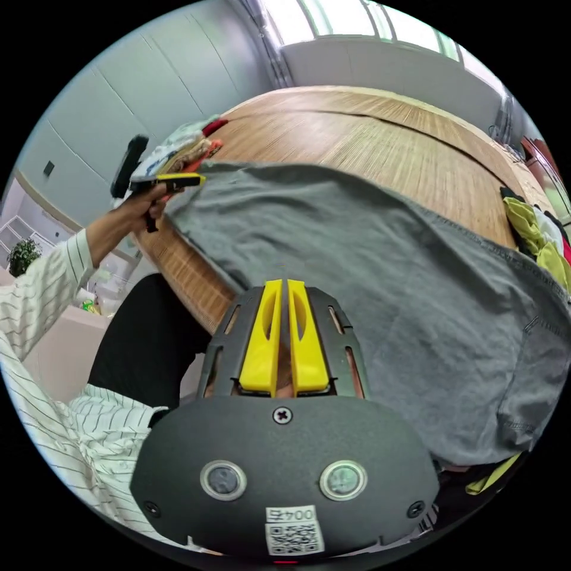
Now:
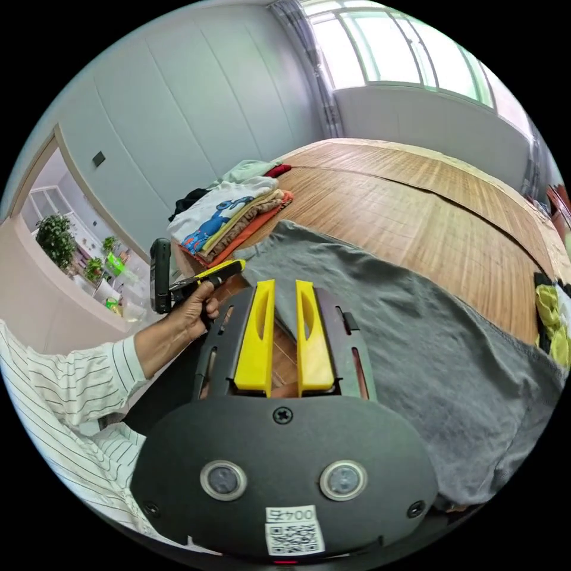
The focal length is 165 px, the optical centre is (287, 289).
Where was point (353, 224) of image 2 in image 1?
[272, 150]
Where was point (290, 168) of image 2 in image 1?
[227, 121]
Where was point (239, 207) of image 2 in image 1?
[164, 162]
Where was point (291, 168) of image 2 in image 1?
[228, 121]
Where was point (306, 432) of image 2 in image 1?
on the gripper
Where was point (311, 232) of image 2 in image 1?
[227, 165]
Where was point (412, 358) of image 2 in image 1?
[321, 254]
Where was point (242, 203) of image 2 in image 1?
[166, 158]
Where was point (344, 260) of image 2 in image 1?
[252, 179]
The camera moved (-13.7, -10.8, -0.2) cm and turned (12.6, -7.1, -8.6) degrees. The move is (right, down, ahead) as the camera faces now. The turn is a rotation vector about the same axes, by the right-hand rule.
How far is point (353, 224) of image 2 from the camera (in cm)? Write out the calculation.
Same point in image 1: (272, 150)
Lens distortion: too large to triangulate
Depth ≈ 44.7 cm
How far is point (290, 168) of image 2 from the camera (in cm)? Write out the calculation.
Same point in image 1: (227, 121)
Lens distortion: too large to triangulate
Depth ≈ 83.3 cm
